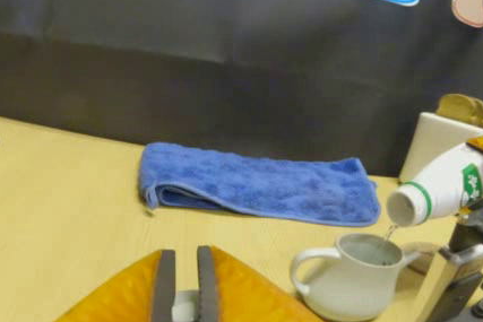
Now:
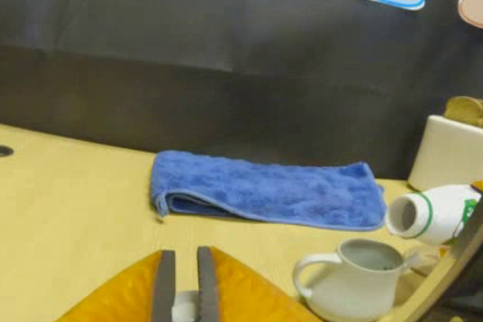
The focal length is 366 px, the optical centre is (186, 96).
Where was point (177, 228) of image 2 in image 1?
[167, 222]
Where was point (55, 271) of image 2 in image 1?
[42, 264]
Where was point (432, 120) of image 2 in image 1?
[424, 117]
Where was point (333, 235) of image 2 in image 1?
[327, 231]
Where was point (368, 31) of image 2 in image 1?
[361, 25]
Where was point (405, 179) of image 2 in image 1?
[396, 176]
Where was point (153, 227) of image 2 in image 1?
[143, 220]
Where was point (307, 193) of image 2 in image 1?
[299, 188]
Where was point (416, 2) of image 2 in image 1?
out of view
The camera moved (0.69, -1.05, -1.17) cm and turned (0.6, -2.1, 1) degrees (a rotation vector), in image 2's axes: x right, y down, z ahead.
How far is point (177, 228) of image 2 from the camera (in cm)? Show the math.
In image 1: (167, 222)
Lens distortion: too large to triangulate
Estimated depth ≈ 41.7 cm
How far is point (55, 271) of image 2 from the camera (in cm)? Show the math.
In image 1: (42, 264)
Lens distortion: too large to triangulate
Estimated depth ≈ 28.3 cm
